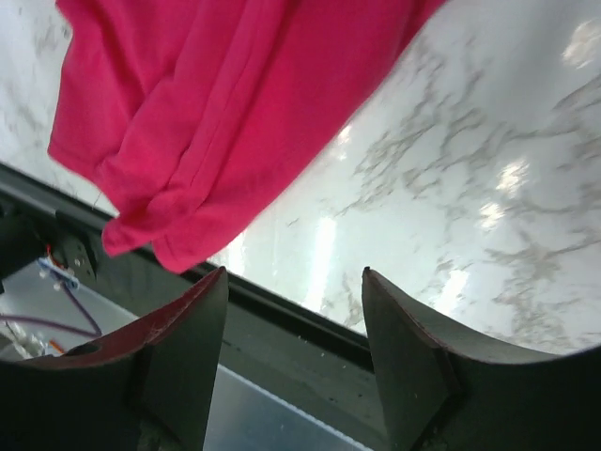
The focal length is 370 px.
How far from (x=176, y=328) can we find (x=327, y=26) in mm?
136

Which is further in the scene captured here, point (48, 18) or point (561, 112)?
point (48, 18)

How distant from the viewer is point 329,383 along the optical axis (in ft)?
1.09

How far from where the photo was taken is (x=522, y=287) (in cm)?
19.6

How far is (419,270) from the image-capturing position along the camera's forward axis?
8.75 inches

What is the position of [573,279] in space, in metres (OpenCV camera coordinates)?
(0.137, 0.026, 0.181)

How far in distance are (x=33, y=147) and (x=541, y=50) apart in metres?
0.42

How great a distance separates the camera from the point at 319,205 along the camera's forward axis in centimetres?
23.1

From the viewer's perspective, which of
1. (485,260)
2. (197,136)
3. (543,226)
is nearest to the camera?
(543,226)

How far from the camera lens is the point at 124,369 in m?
0.06

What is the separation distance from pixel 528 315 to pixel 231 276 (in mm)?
222

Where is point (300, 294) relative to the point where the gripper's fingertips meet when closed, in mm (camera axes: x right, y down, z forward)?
(4, 33, 140)

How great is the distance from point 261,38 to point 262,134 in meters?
0.05

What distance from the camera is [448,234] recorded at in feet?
0.66

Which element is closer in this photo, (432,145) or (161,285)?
(432,145)

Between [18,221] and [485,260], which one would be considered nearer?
[485,260]

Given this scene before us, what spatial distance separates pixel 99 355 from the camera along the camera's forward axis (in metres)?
0.07

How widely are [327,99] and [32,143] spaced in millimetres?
331

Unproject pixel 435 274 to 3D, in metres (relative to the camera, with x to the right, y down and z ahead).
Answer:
(0.081, 0.029, 0.219)

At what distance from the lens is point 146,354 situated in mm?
72

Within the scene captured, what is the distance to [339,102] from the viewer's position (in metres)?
0.18

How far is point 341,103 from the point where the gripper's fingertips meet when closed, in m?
0.09

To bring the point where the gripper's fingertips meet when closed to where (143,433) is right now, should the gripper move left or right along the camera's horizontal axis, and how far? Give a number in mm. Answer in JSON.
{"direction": "left", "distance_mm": 28}

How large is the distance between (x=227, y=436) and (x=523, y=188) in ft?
1.74

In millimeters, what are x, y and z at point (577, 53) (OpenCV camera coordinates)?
(103, -64, 135)

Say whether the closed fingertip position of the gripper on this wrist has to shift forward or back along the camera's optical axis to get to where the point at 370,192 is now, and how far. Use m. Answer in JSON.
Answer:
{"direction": "forward", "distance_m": 0.060}

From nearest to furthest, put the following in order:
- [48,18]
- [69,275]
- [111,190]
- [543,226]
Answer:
1. [543,226]
2. [48,18]
3. [111,190]
4. [69,275]
